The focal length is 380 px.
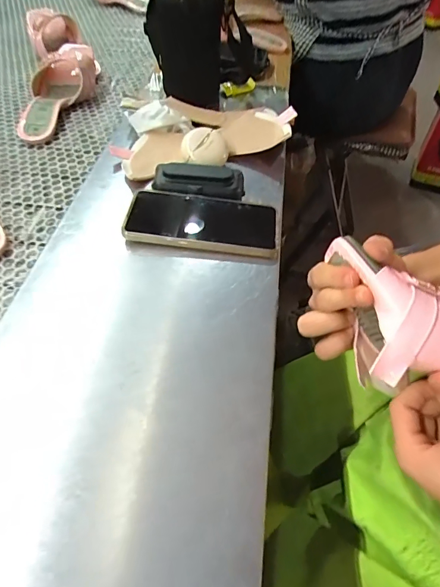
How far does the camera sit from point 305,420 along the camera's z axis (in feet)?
1.683

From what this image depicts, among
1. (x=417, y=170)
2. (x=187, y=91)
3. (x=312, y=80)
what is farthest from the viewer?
(x=417, y=170)

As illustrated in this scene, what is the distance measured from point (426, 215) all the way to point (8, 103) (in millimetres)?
1740

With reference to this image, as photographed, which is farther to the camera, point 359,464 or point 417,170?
point 417,170

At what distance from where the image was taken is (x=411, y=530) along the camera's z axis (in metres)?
0.337

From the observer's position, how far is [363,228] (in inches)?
72.20

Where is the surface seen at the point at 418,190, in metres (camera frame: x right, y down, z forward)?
(0.930, -0.481, 1.803)

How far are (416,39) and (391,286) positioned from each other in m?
0.859

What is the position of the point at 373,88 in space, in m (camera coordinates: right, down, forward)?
(0.342, -0.455, 0.854)

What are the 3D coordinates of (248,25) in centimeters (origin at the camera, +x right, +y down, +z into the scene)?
(5.6, -51.9, 74.5)

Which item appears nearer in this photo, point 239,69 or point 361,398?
point 361,398

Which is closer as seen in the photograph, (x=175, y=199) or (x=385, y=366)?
(x=385, y=366)

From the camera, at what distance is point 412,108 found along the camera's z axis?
1095mm

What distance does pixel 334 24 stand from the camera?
0.713 meters

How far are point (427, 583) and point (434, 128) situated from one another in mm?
1794

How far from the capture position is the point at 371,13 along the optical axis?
0.714 metres

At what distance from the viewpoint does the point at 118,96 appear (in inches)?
26.59

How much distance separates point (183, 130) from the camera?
0.541 meters

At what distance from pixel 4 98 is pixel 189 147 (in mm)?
441

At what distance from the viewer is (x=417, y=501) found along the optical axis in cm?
32.5

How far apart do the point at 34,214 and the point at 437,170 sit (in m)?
1.777

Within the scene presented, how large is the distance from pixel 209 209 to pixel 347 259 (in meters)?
0.192

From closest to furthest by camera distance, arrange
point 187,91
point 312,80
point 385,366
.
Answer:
point 385,366 → point 187,91 → point 312,80
